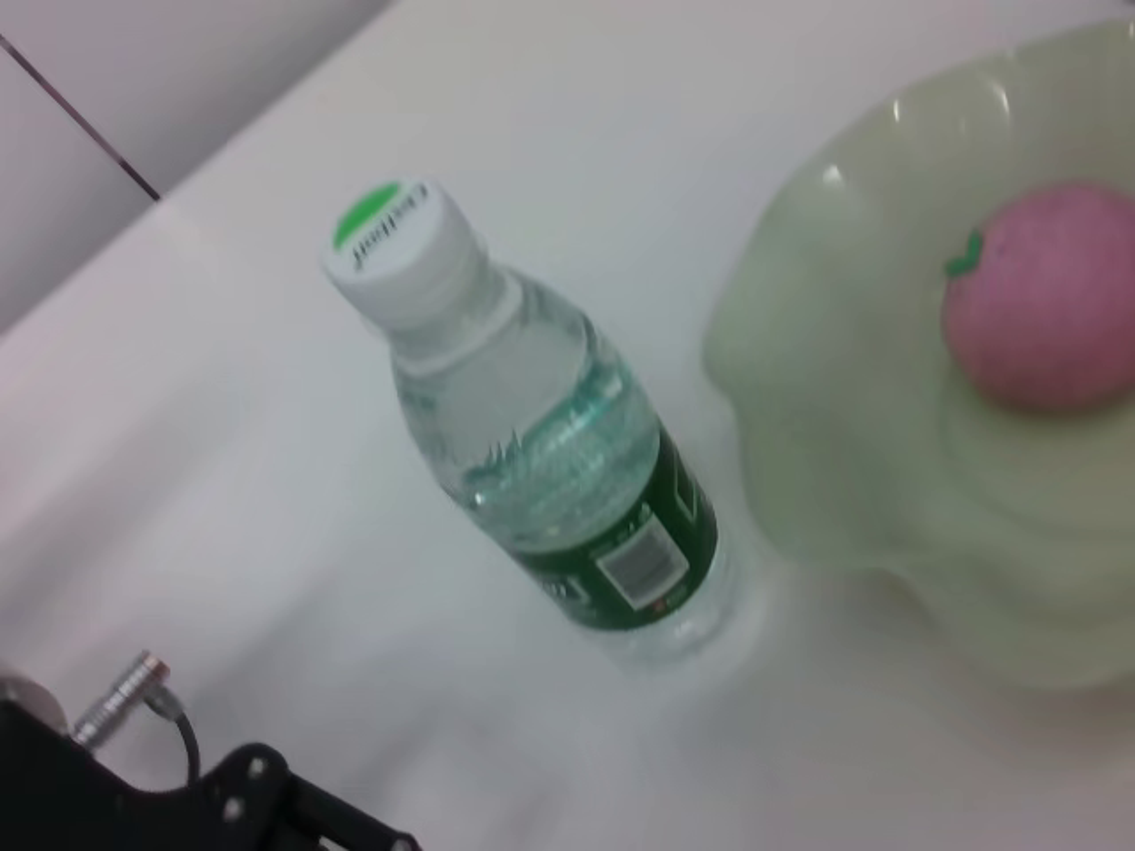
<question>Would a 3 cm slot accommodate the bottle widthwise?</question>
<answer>no</answer>
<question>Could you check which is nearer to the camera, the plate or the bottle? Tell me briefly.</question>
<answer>The bottle is in front.</answer>
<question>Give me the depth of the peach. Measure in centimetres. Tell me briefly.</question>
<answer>Estimated at 30.2 cm.</answer>
